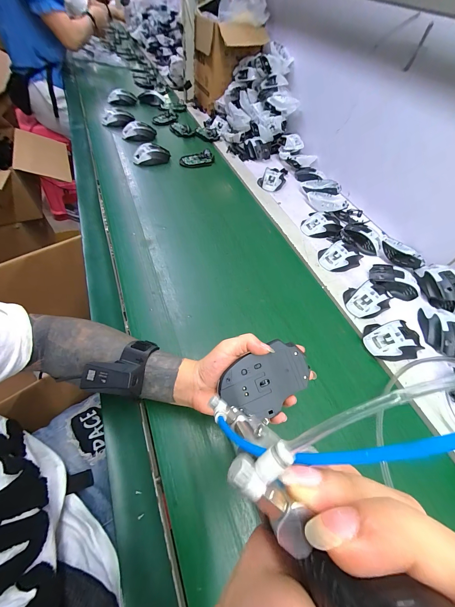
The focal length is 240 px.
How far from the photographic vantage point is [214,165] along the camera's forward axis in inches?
31.14

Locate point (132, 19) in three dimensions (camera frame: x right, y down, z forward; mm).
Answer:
(-594, -1777, 1496)

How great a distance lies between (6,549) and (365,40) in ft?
3.79

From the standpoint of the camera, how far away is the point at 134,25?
1.50 m

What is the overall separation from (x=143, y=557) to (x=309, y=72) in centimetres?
126.3

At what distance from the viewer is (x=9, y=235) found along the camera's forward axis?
3.277 feet

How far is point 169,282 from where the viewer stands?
0.49 meters

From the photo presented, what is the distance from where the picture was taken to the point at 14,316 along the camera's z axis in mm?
292

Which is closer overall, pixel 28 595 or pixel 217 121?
pixel 28 595

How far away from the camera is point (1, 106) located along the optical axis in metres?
1.29

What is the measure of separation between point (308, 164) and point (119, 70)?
3.864ft

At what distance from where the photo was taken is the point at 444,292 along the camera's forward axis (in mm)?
503

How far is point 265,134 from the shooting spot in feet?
2.82

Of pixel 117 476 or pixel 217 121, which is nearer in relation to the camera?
pixel 117 476

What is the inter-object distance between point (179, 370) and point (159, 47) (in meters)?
2.00

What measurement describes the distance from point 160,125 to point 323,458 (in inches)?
45.22

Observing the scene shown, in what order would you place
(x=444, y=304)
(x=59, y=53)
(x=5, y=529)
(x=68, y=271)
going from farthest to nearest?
(x=59, y=53)
(x=68, y=271)
(x=444, y=304)
(x=5, y=529)

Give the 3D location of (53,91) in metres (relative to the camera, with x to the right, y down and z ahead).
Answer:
(-0.827, -1.009, 1.137)

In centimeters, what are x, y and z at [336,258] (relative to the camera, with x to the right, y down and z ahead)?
(25.3, -10.4, 55.6)

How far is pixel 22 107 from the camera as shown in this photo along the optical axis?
4.005 feet

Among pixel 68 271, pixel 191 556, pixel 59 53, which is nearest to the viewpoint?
pixel 191 556

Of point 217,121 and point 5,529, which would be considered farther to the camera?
point 217,121

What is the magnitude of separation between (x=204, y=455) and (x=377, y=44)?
938mm
